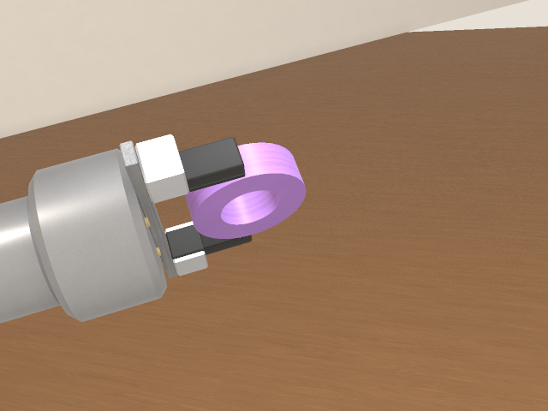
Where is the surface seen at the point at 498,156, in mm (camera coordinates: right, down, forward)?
(858, -188, 2600)

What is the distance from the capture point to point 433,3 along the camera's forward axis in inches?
172.95

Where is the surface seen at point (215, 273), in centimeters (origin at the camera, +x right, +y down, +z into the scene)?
(-18.4, 21.4, 213.9)

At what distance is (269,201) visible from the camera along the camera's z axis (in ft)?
1.208

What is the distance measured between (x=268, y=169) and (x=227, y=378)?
144.5cm

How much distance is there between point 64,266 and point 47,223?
0.84 inches

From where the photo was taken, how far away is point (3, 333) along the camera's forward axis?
2.008 metres

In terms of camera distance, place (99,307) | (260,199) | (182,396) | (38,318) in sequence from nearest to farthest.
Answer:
1. (99,307)
2. (260,199)
3. (182,396)
4. (38,318)

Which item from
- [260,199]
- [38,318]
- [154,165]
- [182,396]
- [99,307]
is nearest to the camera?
[154,165]

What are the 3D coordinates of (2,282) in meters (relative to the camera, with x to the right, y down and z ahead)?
(-0.126, 0.036, 0.316)

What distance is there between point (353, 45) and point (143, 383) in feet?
9.981

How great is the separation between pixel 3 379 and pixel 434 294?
3.899ft

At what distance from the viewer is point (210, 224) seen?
14.03 inches

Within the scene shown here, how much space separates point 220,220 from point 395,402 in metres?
1.309

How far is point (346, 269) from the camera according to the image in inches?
81.05

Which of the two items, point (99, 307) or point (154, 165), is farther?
point (99, 307)

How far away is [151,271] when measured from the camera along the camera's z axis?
321mm

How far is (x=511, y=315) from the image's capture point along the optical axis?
176.3 centimetres

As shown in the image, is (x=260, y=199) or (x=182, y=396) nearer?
(x=260, y=199)

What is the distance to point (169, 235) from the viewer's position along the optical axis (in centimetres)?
38.4

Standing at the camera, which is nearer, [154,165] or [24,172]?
[154,165]

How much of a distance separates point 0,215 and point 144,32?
3569 mm

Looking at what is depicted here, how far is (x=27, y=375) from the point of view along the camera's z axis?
1.819m
